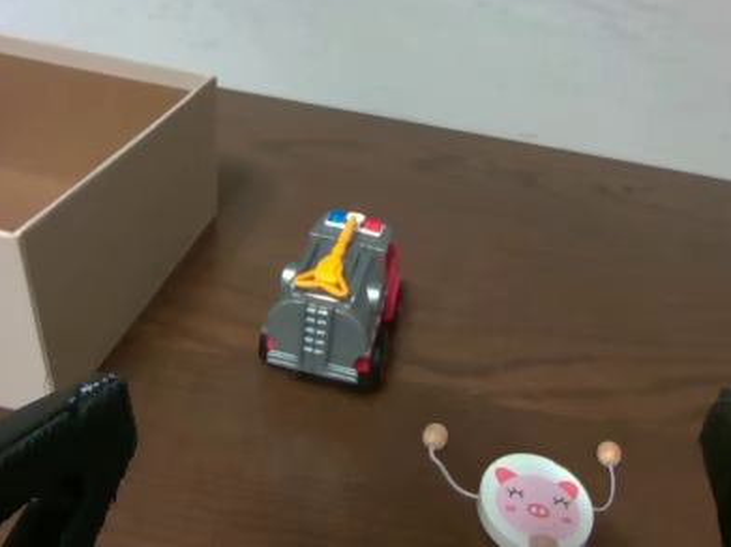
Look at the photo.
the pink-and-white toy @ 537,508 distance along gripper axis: 11.1 cm
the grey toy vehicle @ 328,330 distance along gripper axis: 15.5 cm
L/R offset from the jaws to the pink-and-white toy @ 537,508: 5.3 cm right
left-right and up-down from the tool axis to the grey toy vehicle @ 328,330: 3.9 cm left, 9.3 cm down
